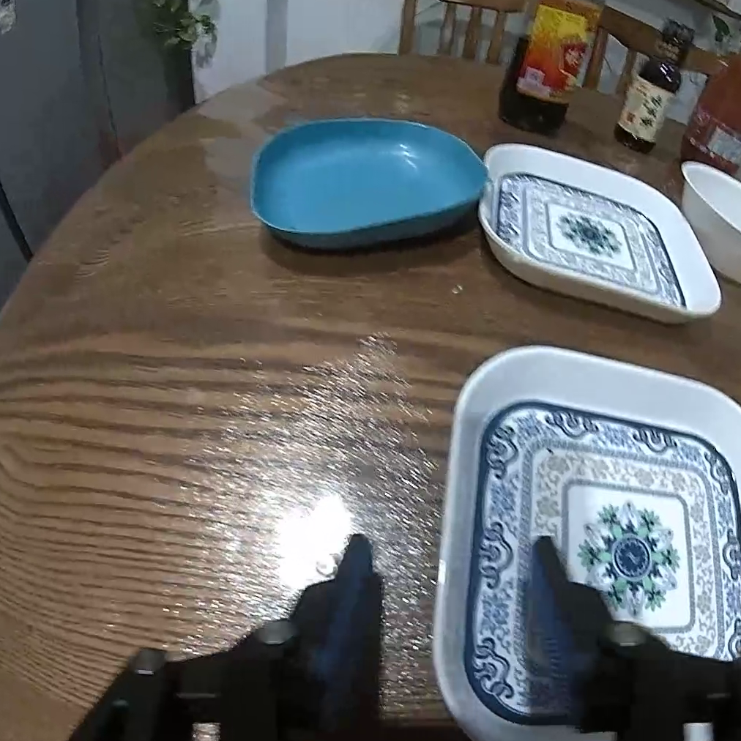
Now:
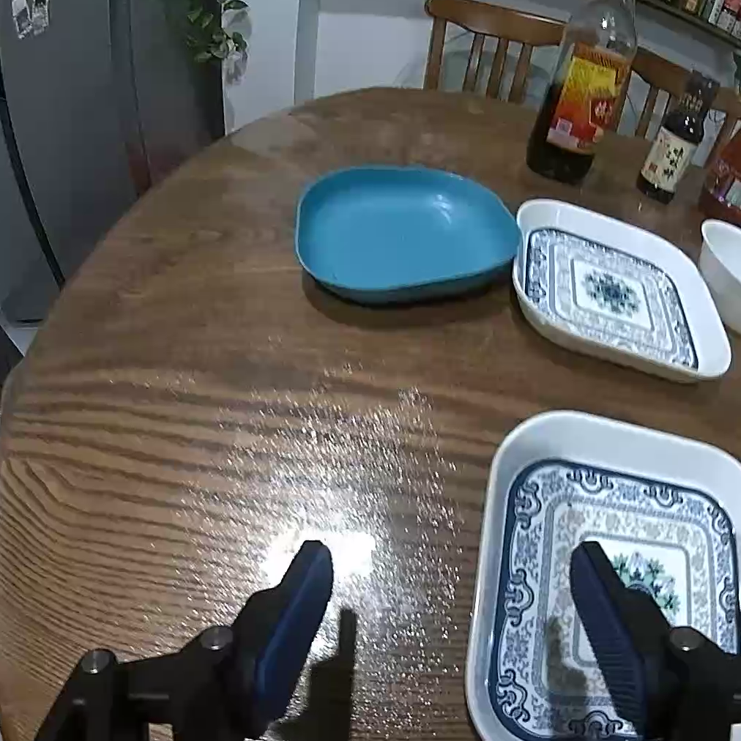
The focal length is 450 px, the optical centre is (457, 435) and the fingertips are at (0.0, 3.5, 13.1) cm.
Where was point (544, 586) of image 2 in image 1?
[524, 541]
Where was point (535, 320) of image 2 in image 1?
[506, 259]
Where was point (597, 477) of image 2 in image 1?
[580, 420]
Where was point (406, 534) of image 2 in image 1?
[366, 488]
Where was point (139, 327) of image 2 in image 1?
[94, 295]
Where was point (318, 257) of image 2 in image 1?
[274, 208]
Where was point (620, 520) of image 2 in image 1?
[608, 467]
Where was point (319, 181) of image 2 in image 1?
[276, 137]
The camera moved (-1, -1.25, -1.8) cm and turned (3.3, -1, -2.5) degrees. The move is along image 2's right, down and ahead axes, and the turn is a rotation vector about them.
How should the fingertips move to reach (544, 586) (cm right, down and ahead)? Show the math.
Match in image 1: (524, 541)
Lens distortion: too large to triangulate
Estimated depth ~ 16.5 cm
Right of the camera ~ 3.4 cm
Down from the camera ~ 5.8 cm
Offset = (right, down, depth) - fingertips = (3.4, 5.8, 16.5) - (0.0, 3.5, 13.1) = (3.4, 2.3, 3.4) cm
Would closing now pinch that exact spot? no
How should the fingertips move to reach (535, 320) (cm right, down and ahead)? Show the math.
Match in image 1: (506, 259)
Lens distortion: too large to triangulate
Estimated depth ~ 23.2 cm
Right of the camera ~ 4.2 cm
Down from the camera ~ -6.1 cm
Offset = (right, down, depth) - fingertips = (4.2, -6.1, 23.2) - (0.0, 3.5, 13.1) = (4.2, -9.6, 10.1) cm
Would closing now pinch that exact spot? no
